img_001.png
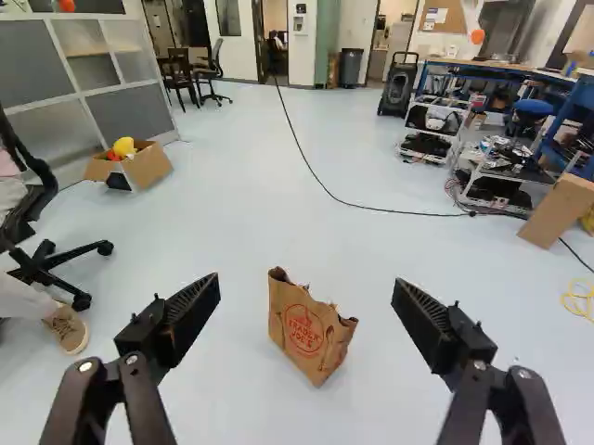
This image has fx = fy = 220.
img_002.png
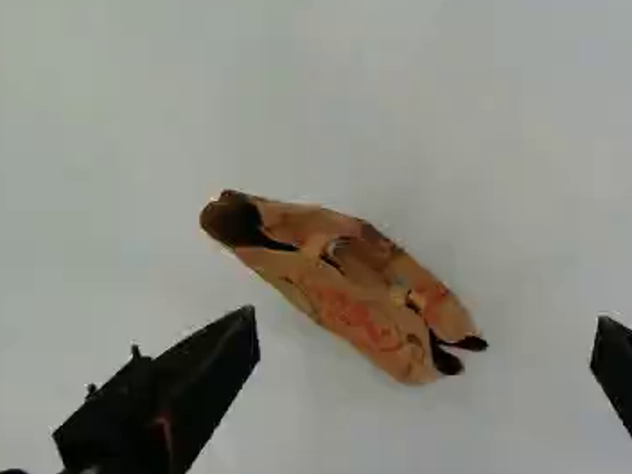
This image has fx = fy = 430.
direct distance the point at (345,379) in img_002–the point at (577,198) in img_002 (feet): 2
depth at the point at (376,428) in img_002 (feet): 3
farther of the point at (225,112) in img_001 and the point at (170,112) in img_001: point at (225,112) in img_001
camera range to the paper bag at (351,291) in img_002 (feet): 2
